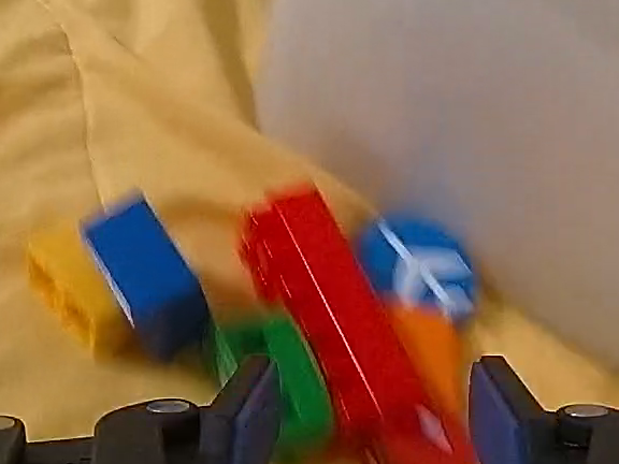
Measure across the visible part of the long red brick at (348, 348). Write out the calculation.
Real size ≈ 2.1 cm
Edges: (319, 365), (393, 324)
Size in the image = √((393 - 319)² + (365 - 324)²) = 85 px
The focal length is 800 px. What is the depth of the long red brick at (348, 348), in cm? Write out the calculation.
Depth = focal length × real size / size in the image = 800 × 2.1 / 85 = 19.8 cm
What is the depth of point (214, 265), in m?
0.217
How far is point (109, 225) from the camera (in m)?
0.186
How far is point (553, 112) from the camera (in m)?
0.196
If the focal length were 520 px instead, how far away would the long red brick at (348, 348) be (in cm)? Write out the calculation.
Depth = focal length × real size / size in the image = 520 × 2.1 / 85 = 12.8 cm
